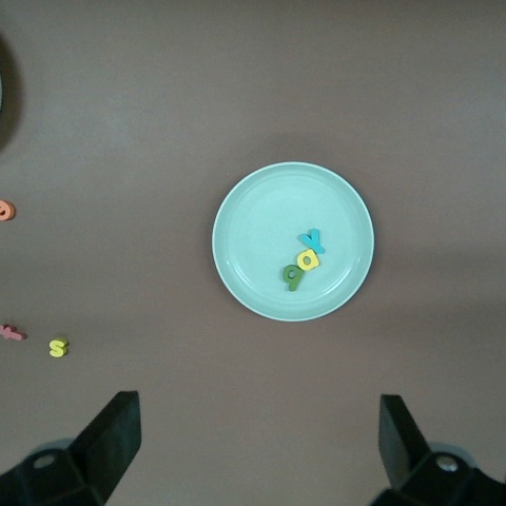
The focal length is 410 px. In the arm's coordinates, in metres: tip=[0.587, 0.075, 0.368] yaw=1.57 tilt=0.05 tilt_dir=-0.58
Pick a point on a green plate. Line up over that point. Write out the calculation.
Green plate: pixel (268, 216)
Spot straight below the gripper: (287, 256)
Gap right in the image ≈ -0.023 m
Gap up in the image ≈ 0.051 m
Image right, in the arm's axes = (cos(yaw), sin(yaw)) = (cos(1.57), sin(1.57)) = (0.001, 1.000)
Image up, in the arm's axes = (-sin(yaw), cos(yaw)) = (-1.000, 0.001)
Move = gap right · image right + gap up · image up = -0.023 · (0.001, 1.000) + 0.051 · (-1.000, 0.001) = (-0.051, -0.023) m
New position = tip + move = (0.587, 0.075) + (-0.051, -0.023) = (0.536, 0.052) m
Length of the move = √((-0.051)² + (-0.023)²) = 0.056 m
Lined up to begin with (within 0.02 m)? 0.056 ≥ 0.02, so no
